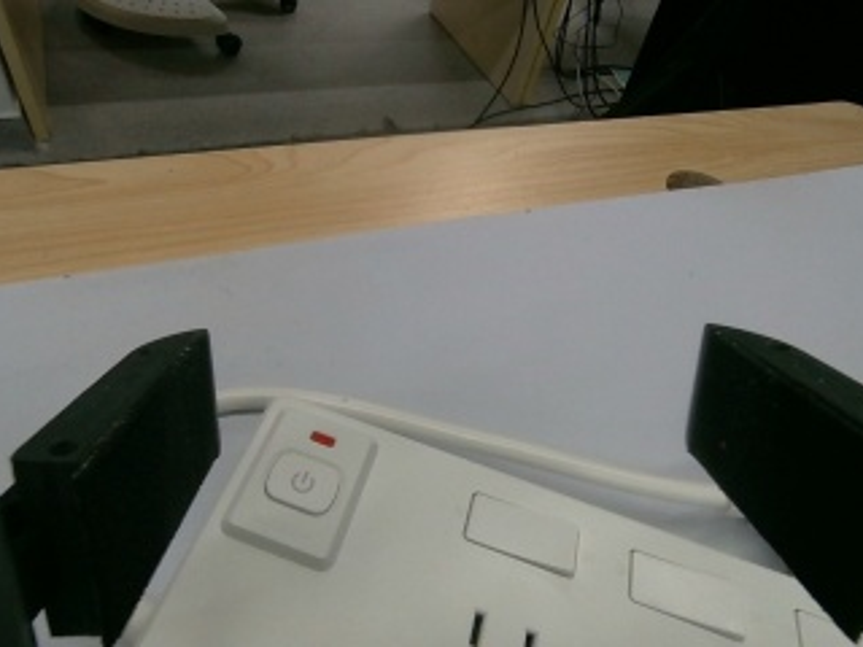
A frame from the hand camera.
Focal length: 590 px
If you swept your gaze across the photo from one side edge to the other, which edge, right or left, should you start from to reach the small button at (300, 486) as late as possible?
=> right
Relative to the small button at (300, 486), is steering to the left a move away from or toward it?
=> toward
